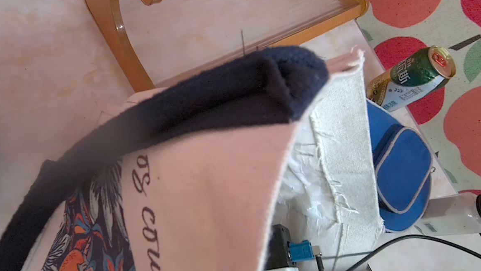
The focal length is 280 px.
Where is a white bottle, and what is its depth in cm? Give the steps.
Pixel: (461, 213)
Endpoints: (461, 194), (463, 233)
Apparent size = sqrt((463 - 461)^2 + (233 - 194)^2) = 39 px
Actual size ≈ 5.5 cm
Depth = focal length * actual size / apparent size = 280 * 5.5 / 39 = 39.5 cm
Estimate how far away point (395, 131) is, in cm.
44.5
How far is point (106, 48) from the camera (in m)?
0.377
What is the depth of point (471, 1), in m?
0.476
